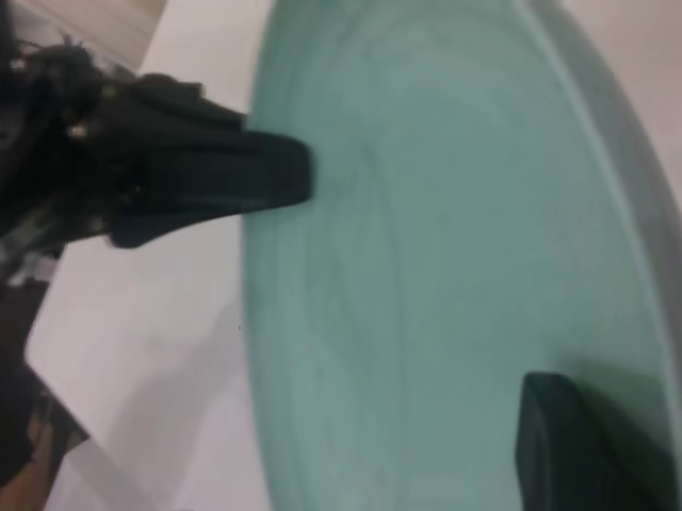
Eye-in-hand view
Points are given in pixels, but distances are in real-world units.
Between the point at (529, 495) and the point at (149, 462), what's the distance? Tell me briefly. My estimate is 18.8 in.
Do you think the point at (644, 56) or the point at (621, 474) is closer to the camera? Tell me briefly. The point at (621, 474), it seems.
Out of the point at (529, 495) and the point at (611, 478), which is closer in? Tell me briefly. Pretty sure it's the point at (611, 478).
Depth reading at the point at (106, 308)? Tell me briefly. Depth: 26.4 in.
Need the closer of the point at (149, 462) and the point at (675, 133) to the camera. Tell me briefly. The point at (675, 133), by the look of it.
